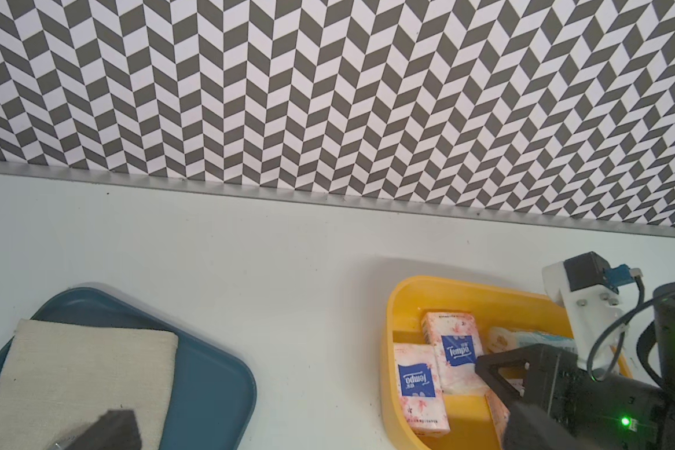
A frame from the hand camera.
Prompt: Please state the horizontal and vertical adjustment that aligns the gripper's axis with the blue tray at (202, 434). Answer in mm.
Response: 82 mm left, 247 mm down.

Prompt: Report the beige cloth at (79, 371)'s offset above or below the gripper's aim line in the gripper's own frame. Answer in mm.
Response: 202 mm down.

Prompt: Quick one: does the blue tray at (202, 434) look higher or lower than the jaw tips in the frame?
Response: Lower.

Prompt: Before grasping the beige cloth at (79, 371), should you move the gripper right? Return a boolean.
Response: False

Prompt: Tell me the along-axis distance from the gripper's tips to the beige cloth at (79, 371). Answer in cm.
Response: 17.5 cm.

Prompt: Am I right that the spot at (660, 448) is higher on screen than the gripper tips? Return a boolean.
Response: False.

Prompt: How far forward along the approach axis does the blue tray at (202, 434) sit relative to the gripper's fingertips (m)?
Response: 0.151 m.

